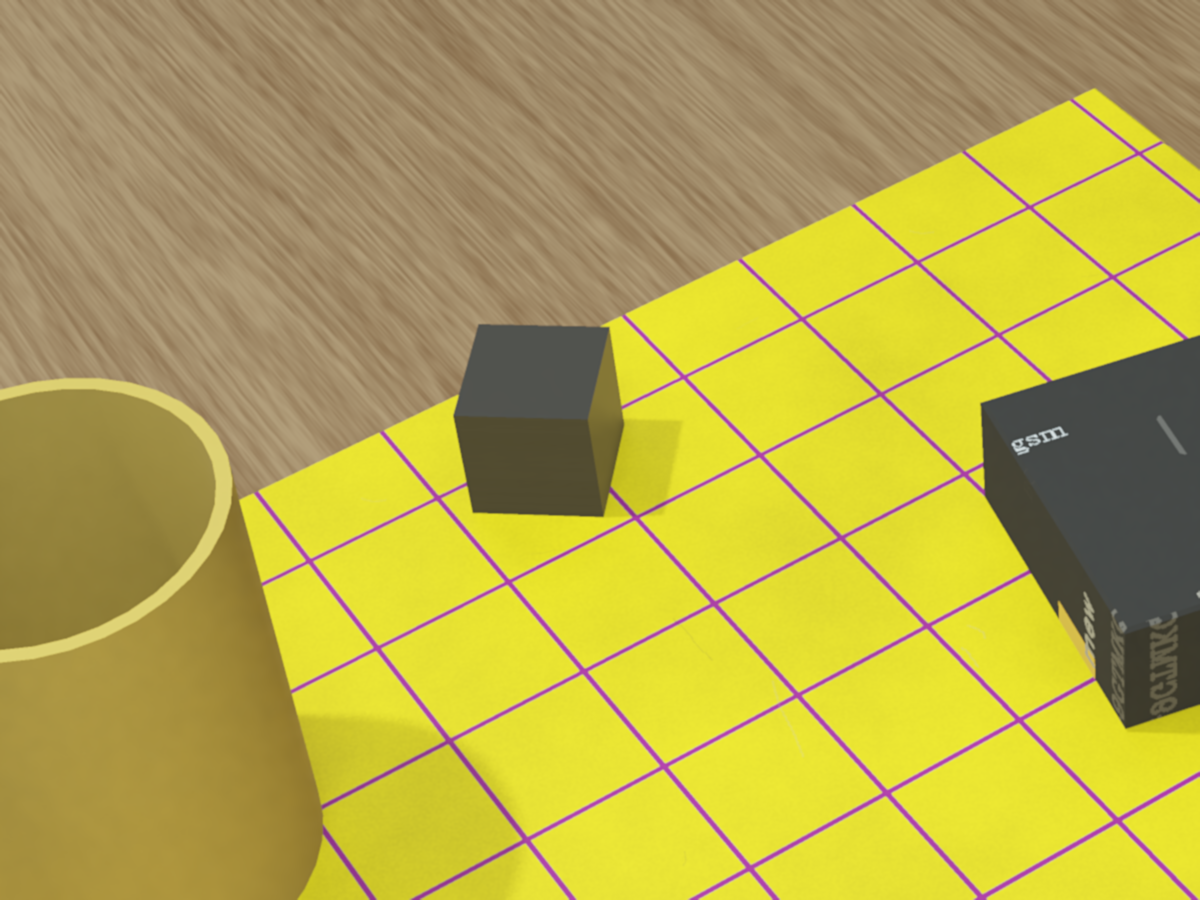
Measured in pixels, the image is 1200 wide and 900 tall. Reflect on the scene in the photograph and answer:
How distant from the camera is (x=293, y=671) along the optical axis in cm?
69.2

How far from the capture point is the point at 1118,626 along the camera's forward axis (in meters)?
0.64

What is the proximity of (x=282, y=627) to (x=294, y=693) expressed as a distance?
20 mm

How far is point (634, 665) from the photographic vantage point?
0.68 meters

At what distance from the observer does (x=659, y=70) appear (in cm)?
199.3

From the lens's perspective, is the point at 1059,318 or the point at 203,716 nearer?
the point at 203,716

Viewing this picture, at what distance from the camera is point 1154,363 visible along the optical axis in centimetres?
68.7

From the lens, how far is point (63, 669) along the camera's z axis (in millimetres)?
571

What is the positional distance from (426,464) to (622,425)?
4.6cm

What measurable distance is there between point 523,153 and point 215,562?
1.38 metres

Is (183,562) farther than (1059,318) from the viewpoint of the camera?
No

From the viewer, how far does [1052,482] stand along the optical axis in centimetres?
66.4

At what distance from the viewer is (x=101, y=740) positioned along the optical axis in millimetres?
585

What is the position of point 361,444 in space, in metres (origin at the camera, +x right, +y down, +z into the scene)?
(-0.055, -0.001, 0.741)

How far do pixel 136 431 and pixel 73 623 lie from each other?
58mm

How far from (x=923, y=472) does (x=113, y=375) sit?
1185 millimetres

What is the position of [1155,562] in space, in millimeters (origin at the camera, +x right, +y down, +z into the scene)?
(111, 23, 645)

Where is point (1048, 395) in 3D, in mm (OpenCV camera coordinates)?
(95, -12, 683)

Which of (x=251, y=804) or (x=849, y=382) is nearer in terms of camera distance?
(x=251, y=804)

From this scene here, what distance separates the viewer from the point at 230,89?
79.95 inches

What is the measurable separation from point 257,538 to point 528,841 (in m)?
0.11

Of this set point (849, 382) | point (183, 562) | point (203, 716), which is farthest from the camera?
point (849, 382)

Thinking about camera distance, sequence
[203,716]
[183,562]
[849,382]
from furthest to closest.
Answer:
1. [849,382]
2. [183,562]
3. [203,716]
